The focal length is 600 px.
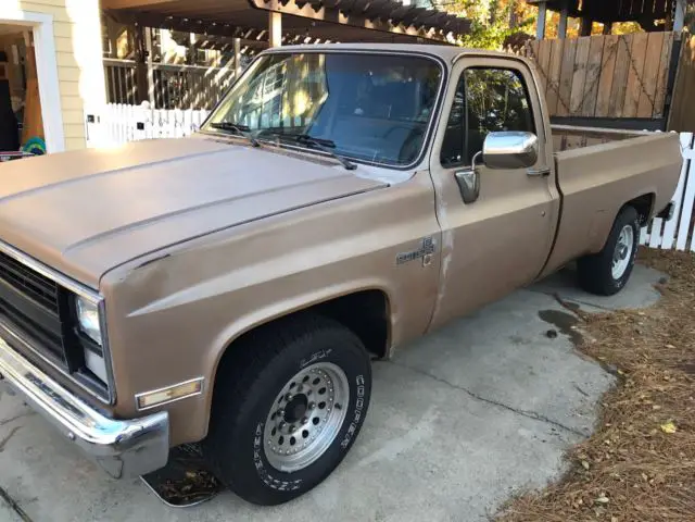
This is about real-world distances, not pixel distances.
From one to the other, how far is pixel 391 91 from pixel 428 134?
0.39 meters

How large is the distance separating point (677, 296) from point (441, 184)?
3.66 metres

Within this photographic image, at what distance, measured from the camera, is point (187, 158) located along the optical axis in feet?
11.0

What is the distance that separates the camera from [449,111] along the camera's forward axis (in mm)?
3338

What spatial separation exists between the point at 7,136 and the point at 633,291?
9.64 meters

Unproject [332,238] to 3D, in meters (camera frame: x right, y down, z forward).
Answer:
(-0.06, -0.10, 2.68)

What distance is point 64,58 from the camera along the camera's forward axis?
8531 mm

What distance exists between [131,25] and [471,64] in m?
10.8

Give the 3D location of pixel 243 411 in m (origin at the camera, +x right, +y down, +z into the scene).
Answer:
(-0.43, 0.62, 2.48)

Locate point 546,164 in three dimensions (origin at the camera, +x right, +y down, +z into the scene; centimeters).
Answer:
(135, -65, 411)

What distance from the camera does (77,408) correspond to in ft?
7.48

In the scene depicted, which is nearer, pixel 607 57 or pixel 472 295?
pixel 472 295

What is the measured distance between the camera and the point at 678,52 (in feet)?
29.0

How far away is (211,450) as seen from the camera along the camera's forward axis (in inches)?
102

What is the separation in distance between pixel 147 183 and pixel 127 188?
0.36 feet

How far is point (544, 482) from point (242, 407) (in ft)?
5.38

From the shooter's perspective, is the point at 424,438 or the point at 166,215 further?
the point at 424,438

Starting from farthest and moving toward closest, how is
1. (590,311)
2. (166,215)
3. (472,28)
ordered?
(472,28) > (590,311) > (166,215)

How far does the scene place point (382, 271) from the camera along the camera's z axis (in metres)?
2.90

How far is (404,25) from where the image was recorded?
459 inches

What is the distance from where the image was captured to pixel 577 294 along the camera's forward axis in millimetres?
5723

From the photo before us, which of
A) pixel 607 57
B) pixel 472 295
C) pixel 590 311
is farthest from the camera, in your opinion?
pixel 607 57

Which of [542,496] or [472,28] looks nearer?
[542,496]
